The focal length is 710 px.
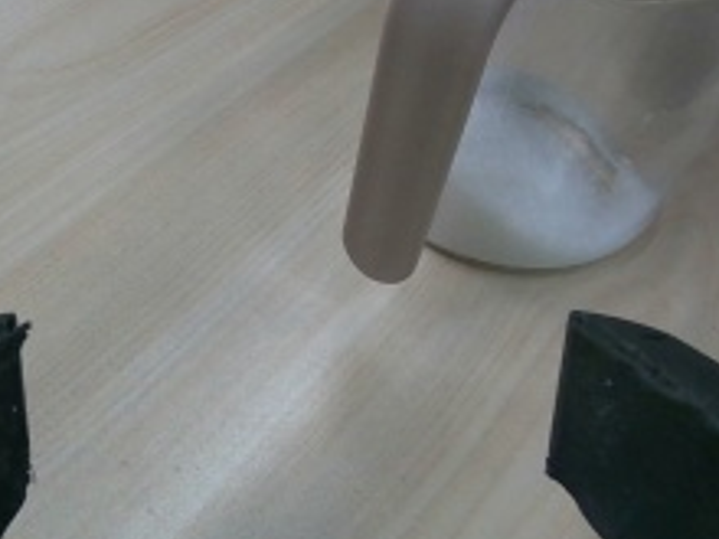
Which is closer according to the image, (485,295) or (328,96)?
(485,295)

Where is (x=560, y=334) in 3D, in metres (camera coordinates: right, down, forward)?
(0.048, 0.016, 0.182)

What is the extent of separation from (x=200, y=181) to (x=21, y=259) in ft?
0.18

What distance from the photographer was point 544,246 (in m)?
0.19

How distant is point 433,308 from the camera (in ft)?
0.60

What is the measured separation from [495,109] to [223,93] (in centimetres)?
9.7

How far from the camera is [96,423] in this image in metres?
0.15

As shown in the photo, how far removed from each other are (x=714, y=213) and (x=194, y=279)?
14.4 centimetres

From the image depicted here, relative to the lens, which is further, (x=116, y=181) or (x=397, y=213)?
(x=116, y=181)

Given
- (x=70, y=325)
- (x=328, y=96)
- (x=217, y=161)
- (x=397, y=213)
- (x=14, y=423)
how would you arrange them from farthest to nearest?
(x=328, y=96)
(x=217, y=161)
(x=70, y=325)
(x=397, y=213)
(x=14, y=423)

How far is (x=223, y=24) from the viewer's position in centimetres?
25.2

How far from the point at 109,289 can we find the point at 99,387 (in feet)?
0.09

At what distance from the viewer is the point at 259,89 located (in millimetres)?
231

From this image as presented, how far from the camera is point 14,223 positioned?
0.600 ft

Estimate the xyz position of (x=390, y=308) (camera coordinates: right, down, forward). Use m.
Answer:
(0.007, 0.010, 0.180)

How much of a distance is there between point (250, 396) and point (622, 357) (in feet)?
0.30

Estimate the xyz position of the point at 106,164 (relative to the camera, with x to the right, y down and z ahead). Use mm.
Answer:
(-74, -31, 201)

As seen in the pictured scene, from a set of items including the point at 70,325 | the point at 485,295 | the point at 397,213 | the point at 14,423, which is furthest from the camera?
the point at 485,295

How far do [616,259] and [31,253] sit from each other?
15.4 centimetres

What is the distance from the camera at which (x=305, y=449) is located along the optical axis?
6.04 inches

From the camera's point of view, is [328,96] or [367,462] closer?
[367,462]

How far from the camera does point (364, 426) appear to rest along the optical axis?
0.16m

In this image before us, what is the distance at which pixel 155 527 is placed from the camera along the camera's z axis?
0.14 meters
